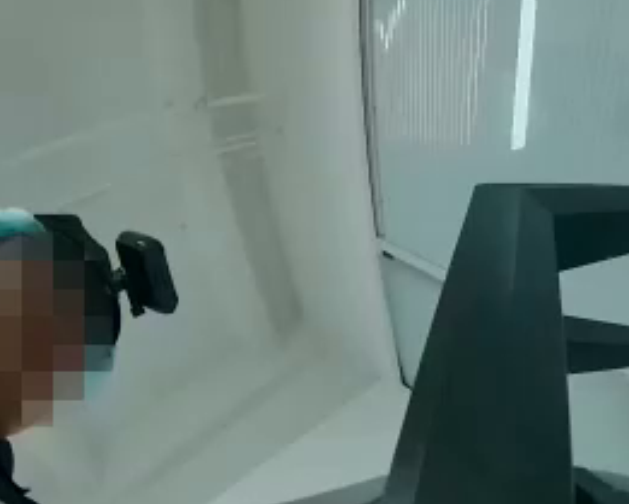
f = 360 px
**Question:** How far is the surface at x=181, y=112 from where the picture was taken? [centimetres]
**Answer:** Around 214.2 centimetres.

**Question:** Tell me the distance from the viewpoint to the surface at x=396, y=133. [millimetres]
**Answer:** Around 1281 millimetres.

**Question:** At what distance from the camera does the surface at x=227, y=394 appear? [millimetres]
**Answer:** Around 2745 millimetres.

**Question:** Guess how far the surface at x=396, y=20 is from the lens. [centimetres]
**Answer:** Around 109.5 centimetres.

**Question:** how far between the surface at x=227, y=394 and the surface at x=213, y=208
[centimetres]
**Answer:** Around 129.7 centimetres.

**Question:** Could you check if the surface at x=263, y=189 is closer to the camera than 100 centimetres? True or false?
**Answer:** False.

